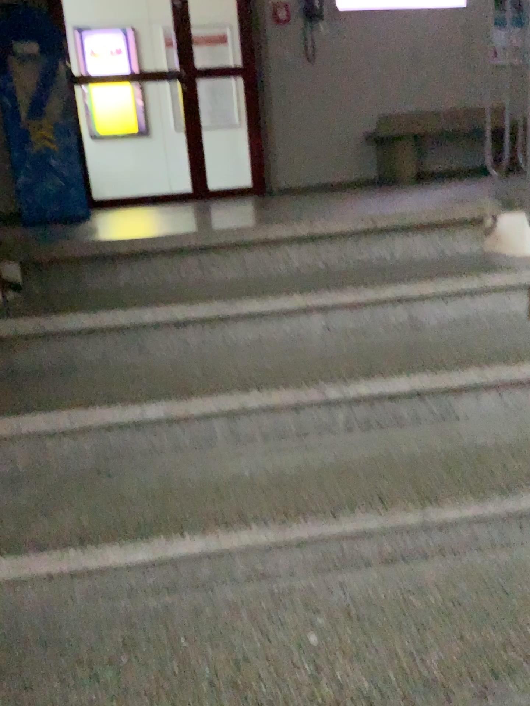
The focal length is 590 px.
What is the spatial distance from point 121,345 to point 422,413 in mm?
848

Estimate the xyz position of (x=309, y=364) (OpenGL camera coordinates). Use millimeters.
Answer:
(121, -50, -1575)

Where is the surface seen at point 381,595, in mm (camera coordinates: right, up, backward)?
(231, -494, -1166)

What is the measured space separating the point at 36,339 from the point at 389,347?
1012 millimetres

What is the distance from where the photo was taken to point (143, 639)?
1.09 m

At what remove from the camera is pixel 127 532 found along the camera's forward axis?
118 cm

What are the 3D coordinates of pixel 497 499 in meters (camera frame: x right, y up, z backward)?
(0.47, -0.31, -1.21)

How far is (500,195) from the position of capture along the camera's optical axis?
6.43ft

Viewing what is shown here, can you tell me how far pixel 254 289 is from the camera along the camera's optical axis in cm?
179

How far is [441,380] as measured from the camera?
145 cm

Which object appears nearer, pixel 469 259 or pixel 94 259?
pixel 469 259

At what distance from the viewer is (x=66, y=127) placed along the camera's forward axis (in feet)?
10.6

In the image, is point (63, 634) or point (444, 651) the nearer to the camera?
point (444, 651)

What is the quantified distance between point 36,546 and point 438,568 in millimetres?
814

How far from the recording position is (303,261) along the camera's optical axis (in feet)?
6.22

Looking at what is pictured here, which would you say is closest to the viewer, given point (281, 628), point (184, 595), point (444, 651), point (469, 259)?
point (444, 651)

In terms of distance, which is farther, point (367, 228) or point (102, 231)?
point (102, 231)

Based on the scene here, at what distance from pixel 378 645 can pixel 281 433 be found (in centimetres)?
53

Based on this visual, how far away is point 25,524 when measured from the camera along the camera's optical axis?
1.24m

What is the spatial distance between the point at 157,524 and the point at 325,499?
35cm

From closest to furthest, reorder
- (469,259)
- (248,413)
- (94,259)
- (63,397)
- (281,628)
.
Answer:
1. (281,628)
2. (248,413)
3. (63,397)
4. (469,259)
5. (94,259)

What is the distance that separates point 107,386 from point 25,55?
2.35 meters

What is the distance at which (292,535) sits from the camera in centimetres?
117
